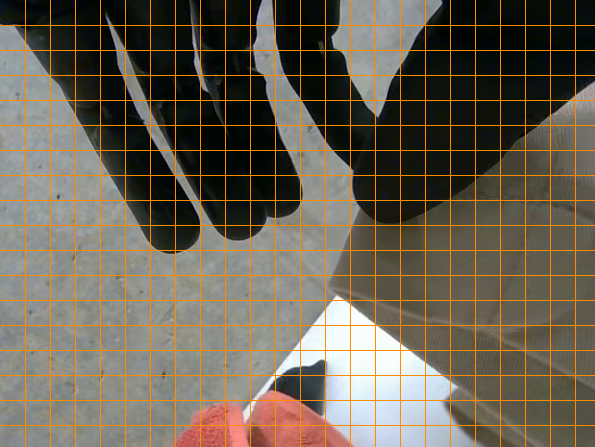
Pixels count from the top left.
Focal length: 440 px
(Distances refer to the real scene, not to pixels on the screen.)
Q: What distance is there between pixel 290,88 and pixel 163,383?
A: 0.393 m
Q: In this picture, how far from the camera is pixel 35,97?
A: 0.483 m
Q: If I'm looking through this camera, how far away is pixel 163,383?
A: 0.489 m
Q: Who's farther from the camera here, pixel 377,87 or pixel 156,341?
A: pixel 377,87
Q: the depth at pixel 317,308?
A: 0.554 m
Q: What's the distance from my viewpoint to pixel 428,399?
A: 0.270 m
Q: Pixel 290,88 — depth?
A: 0.576 m
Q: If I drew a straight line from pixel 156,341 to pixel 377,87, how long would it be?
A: 0.439 m
